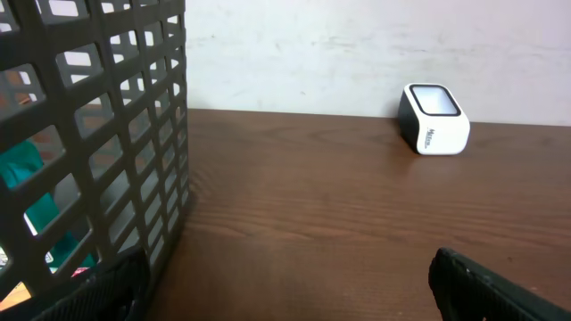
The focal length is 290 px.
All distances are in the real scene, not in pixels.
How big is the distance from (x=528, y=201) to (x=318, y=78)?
394 mm

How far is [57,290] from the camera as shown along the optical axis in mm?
67

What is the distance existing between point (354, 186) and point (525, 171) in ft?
0.938

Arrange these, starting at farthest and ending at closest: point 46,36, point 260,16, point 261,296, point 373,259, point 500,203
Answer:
point 260,16 > point 500,203 > point 373,259 > point 261,296 > point 46,36

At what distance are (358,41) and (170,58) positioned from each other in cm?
41.4

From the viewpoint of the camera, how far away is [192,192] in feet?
1.261

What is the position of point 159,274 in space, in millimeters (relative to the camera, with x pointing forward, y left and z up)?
(269, 120, -106)

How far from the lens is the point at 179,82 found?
246 mm

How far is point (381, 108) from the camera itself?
607mm

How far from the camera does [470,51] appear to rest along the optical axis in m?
0.544

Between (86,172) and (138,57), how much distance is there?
7.6 cm

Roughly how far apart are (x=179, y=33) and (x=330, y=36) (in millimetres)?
370

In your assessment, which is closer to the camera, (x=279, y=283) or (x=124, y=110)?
(x=124, y=110)

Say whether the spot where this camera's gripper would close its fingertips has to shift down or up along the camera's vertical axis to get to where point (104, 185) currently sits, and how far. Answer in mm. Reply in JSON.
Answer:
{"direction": "up", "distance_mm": 21}

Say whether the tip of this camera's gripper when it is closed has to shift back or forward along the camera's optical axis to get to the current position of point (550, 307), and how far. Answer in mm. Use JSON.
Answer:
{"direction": "back", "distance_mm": 36}

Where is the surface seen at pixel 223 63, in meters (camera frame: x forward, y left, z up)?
(0.569, 0.127, 0.191)

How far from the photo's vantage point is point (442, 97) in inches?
19.77

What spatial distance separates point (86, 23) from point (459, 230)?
390 millimetres

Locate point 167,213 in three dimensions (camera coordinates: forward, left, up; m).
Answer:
(0.261, 0.109, -0.047)

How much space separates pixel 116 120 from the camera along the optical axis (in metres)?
0.155

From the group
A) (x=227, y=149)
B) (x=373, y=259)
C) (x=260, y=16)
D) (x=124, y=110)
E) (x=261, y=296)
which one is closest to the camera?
(x=124, y=110)

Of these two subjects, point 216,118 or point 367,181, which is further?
point 216,118

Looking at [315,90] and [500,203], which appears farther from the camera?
[315,90]

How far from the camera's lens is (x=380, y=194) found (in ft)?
1.296

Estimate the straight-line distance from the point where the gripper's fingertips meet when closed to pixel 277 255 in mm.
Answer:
219

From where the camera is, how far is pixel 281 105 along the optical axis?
610 mm

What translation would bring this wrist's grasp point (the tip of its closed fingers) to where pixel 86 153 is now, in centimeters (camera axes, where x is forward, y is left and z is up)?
(3.8, 9.3, 3.7)
